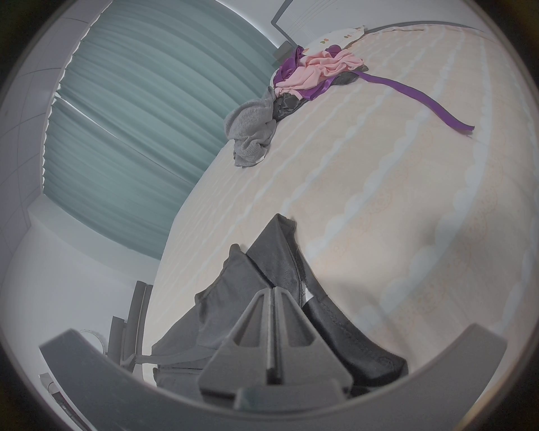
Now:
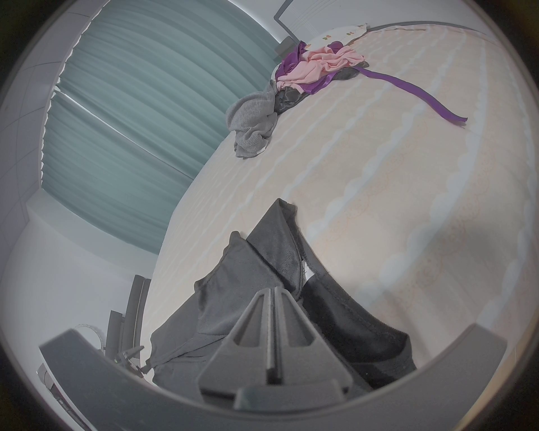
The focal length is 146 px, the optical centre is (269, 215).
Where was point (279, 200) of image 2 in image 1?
[277, 216]
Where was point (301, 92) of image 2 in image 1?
[299, 98]
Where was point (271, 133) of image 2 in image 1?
[270, 142]
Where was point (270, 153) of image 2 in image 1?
[269, 163]
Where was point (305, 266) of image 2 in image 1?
[304, 287]
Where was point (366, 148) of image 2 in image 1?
[367, 159]
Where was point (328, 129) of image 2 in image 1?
[328, 139]
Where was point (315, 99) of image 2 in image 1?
[314, 105]
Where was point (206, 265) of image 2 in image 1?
[206, 278]
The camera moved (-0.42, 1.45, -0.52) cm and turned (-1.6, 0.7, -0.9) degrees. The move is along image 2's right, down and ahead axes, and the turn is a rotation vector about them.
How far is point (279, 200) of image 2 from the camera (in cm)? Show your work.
In image 1: (277, 216)
Lens distortion: small
Corrected for the turn = (277, 216) rotated by (1.6, -0.7, 0.9) degrees = (275, 212)
Disparity in y = 212 - 200 = 12 px
Pixels from centre = 212 - 215 = -3 px
Depth = (focal length * move down - pixels from centre * move ahead) / disparity = (146 * 1.45 - (-3) * (-0.52)) / 12 = (211.7 - 1.56) / 12 = 210.14 / 12 = 17.5 cm
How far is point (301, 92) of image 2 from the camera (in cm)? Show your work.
In image 1: (299, 98)
Lens distortion: too large to triangulate
Depth by eye: about 33.7 cm
